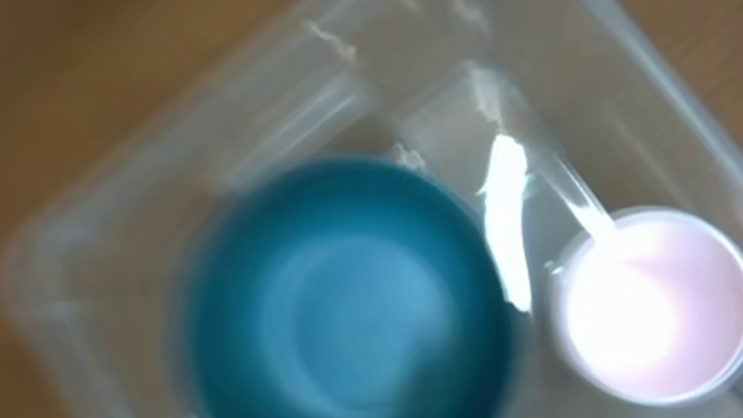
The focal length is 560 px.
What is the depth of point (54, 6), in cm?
42.6
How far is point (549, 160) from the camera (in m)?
0.35
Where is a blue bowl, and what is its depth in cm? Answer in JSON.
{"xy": [348, 329], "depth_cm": 33.5}
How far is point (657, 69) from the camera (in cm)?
34.2
